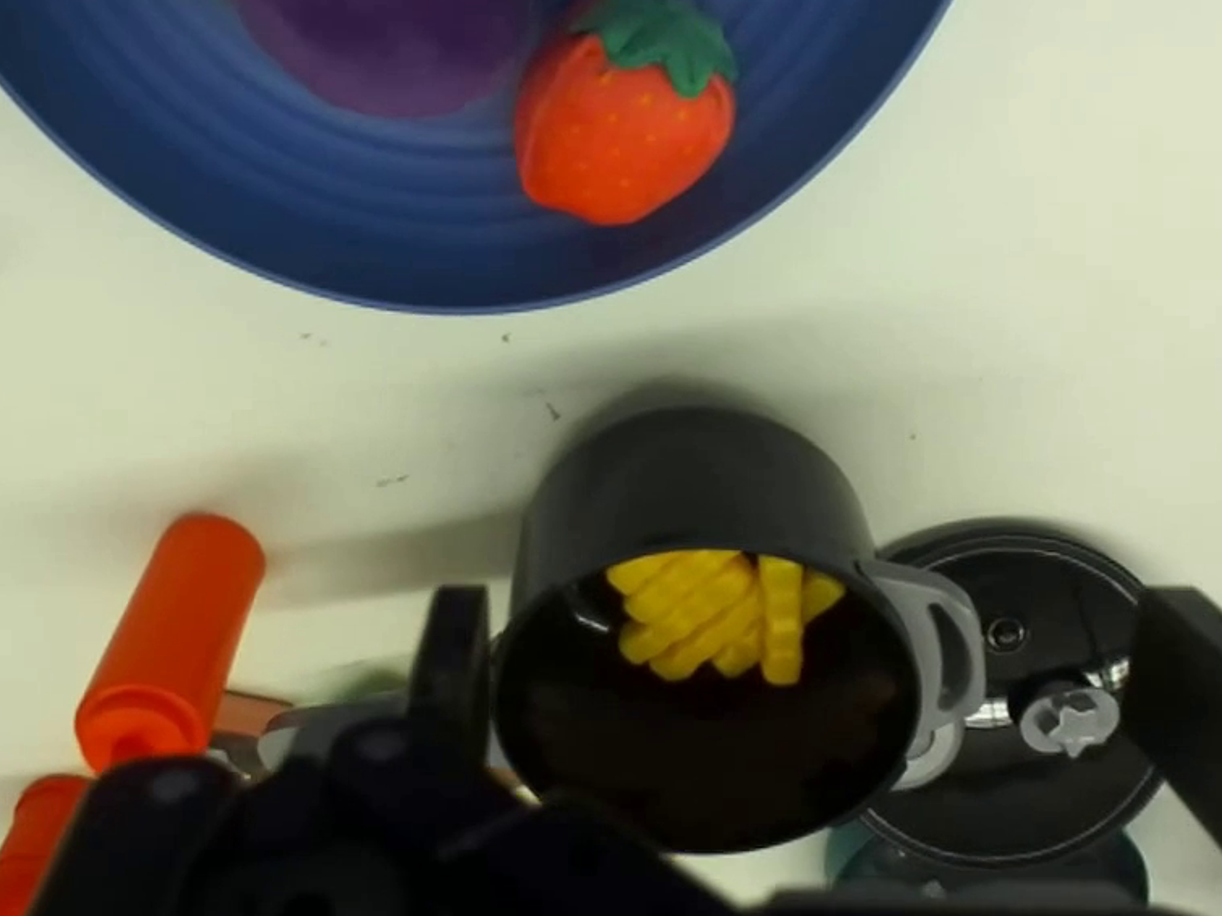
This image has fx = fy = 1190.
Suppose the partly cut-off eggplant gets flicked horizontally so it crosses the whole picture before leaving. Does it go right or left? right
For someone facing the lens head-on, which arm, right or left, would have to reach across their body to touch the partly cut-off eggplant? left
